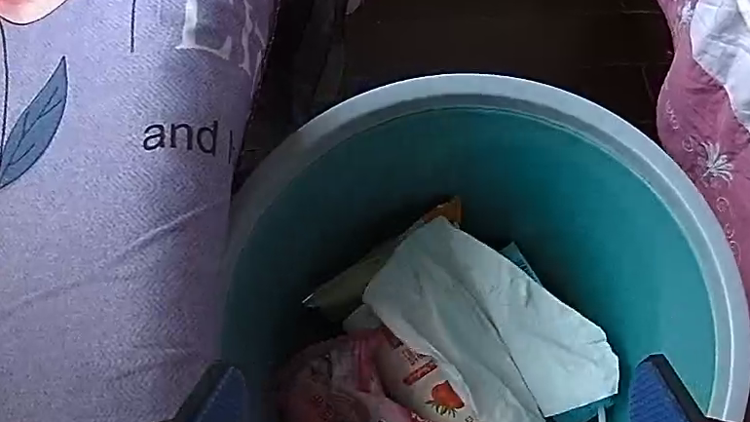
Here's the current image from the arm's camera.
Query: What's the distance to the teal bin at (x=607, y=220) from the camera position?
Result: ~30.3 cm
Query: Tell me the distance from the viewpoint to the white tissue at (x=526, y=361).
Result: ~31.4 cm
